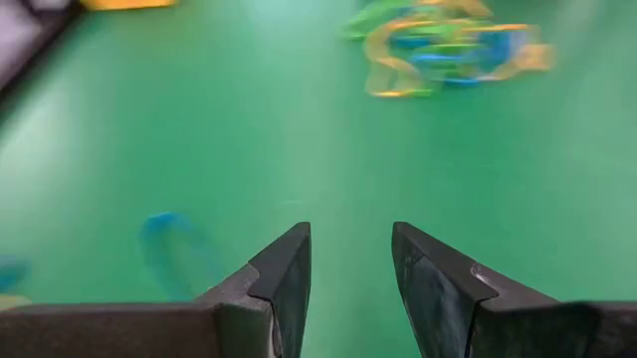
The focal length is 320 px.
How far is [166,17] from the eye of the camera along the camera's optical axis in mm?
367

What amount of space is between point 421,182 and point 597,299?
10.9cm

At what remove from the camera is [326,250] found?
7.64 inches

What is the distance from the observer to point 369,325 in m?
0.17

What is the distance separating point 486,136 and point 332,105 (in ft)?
0.38

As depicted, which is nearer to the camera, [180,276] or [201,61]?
[180,276]

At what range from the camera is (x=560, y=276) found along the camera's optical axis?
0.17m

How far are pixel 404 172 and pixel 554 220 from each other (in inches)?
3.63

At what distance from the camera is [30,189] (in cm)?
24.4

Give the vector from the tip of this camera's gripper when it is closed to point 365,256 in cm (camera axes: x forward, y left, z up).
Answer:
(8.0, -1.6, -2.4)

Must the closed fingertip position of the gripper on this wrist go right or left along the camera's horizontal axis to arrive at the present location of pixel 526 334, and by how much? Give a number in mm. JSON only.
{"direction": "right", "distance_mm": 19}

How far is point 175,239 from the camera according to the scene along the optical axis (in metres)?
0.21

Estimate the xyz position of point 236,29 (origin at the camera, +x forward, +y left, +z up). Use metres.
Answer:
(0.338, 0.090, 0.161)

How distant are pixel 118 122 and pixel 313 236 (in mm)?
204

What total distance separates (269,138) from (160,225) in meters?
0.10

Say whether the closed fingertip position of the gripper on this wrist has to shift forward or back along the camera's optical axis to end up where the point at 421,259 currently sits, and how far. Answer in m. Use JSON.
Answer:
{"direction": "back", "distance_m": 0.030}

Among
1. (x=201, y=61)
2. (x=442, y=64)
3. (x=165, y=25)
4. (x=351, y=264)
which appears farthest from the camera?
(x=165, y=25)

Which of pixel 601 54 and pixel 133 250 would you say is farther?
pixel 601 54

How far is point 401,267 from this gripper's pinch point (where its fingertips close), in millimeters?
21

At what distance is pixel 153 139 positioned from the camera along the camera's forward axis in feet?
0.85

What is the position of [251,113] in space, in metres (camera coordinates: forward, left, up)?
(0.266, 0.058, 0.056)

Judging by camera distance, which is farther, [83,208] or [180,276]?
[83,208]

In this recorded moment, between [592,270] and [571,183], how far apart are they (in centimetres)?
5.7

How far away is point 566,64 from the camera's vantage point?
26.2 centimetres

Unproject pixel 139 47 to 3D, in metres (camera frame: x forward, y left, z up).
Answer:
(0.339, 0.193, 0.143)

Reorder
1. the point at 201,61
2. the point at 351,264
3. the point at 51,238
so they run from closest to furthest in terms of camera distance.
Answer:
1. the point at 351,264
2. the point at 51,238
3. the point at 201,61

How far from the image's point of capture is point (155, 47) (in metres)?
0.34
